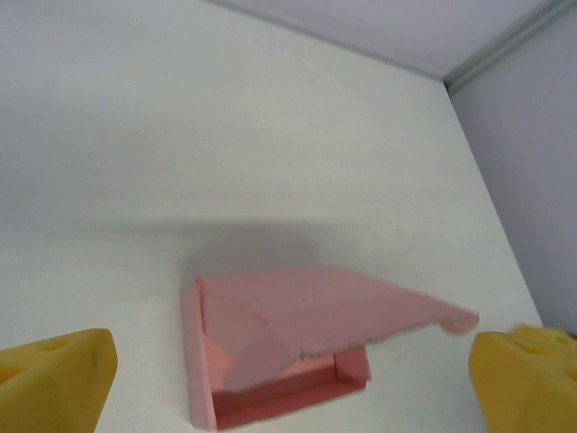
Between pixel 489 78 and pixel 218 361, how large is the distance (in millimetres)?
738

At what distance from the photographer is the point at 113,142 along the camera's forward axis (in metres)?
0.317

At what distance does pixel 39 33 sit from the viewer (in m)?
0.319

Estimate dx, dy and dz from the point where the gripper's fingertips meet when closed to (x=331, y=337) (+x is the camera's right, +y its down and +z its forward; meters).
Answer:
(0.021, 0.027, 0.085)

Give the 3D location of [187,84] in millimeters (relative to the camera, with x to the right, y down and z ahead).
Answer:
(-107, -145, 387)

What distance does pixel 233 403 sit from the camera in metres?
0.287

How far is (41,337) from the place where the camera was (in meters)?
0.239

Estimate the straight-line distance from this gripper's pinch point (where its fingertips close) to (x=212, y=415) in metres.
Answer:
0.208

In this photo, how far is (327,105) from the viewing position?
0.505 m

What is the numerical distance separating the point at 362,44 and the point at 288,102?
0.250 metres

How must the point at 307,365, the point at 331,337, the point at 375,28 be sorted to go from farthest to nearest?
the point at 375,28 > the point at 307,365 > the point at 331,337

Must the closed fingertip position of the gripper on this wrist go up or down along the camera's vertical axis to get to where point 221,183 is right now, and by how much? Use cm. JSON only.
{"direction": "up", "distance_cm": 6.8}

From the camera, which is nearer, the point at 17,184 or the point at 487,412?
the point at 487,412

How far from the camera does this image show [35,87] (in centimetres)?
29.9

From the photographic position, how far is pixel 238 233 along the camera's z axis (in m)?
0.352

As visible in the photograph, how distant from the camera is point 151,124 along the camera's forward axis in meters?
0.344

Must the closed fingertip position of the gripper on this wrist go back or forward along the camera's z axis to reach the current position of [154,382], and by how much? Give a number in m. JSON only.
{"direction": "forward", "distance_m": 0.171}

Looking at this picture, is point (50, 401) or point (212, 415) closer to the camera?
point (50, 401)

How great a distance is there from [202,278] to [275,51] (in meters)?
0.341

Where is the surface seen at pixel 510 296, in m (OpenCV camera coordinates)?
(0.369, 0.131, 0.574)

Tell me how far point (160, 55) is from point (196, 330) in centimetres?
29.1

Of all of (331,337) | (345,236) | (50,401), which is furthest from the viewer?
(345,236)

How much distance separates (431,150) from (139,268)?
1.707ft

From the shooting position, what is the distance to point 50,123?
0.295 meters

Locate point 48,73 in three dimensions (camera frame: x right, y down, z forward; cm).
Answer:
(-21.0, -12.6, 30.9)

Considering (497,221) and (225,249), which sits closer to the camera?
(225,249)

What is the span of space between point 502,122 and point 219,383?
0.701 m
